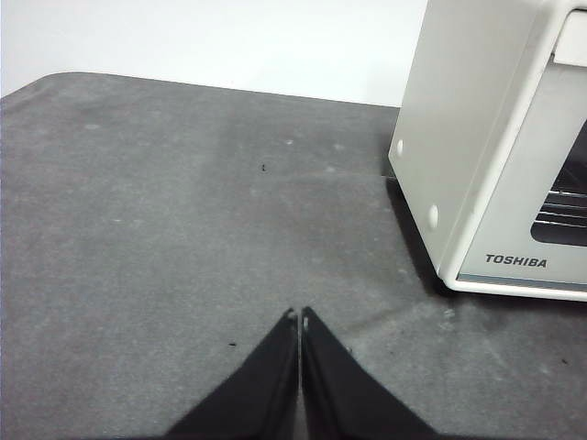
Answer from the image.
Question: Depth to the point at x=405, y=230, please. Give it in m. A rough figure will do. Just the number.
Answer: 0.39

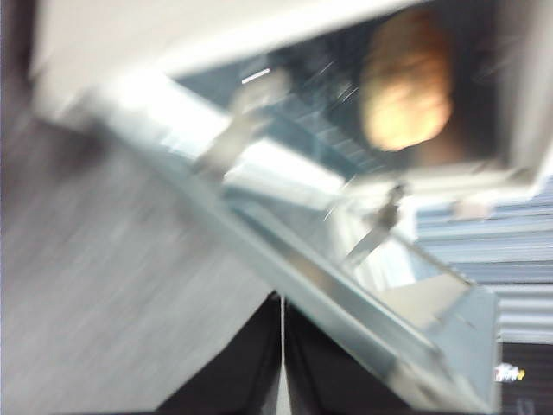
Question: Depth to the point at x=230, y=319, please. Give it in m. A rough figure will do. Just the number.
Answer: 0.28

